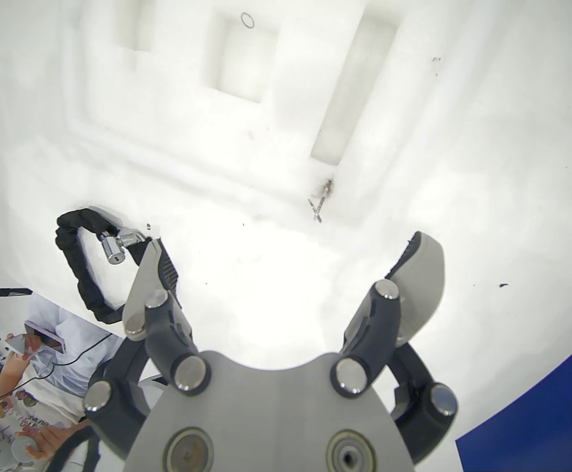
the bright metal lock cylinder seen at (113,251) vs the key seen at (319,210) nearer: key
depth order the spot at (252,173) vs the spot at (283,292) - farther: spot at (283,292)
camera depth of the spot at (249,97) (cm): 15.9
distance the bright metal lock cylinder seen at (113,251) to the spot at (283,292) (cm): 21.3
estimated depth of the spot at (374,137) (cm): 15.1
